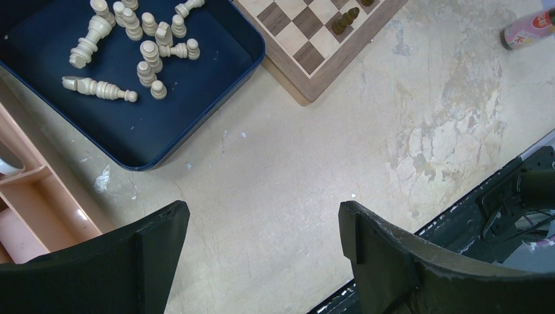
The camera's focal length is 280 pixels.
| the dark brown pawn at (343,22) distance from fingertips (centimeters) | 27.2 |
| the board at (309,52) distance from fingertips (centimeters) | 24.5 |
